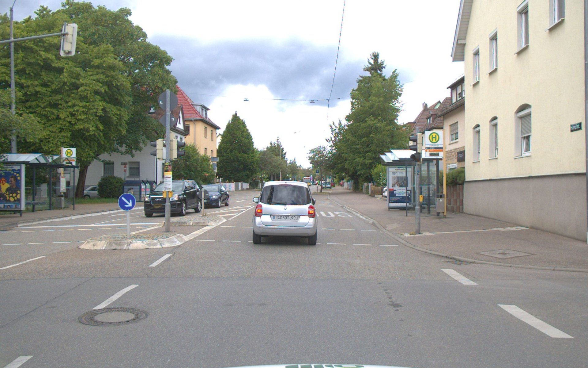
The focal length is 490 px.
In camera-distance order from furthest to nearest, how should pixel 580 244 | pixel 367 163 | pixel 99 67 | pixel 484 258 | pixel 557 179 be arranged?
pixel 367 163 > pixel 99 67 > pixel 557 179 > pixel 580 244 > pixel 484 258

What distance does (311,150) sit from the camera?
60.6 meters

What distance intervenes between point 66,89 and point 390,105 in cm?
3442

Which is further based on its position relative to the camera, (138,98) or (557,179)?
(138,98)

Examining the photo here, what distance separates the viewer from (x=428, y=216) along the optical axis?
67.3 ft

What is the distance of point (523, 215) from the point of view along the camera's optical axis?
15696 mm

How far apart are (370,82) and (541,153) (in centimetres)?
4825

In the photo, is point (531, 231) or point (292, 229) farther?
point (531, 231)

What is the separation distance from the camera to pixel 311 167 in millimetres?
60525

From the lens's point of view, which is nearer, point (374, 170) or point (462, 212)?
point (462, 212)

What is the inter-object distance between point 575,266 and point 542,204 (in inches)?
206

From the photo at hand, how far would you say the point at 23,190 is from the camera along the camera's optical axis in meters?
22.7

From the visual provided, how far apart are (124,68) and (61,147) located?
8618mm

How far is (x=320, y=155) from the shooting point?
60.8 metres

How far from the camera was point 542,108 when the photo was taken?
47.0 feet

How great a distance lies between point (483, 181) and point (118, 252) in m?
14.3

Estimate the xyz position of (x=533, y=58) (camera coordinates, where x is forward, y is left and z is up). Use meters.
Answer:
(15.02, -7.11, 3.56)

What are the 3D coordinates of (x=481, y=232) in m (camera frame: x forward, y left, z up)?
(14.67, -5.43, -1.45)

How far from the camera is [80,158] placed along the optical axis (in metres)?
34.9

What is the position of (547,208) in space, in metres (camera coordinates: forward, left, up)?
(14.02, -7.04, -0.73)

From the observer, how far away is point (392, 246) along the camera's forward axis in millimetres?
12945

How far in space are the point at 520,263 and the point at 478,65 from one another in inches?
512

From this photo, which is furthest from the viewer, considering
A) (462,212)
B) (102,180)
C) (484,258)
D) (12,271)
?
(102,180)
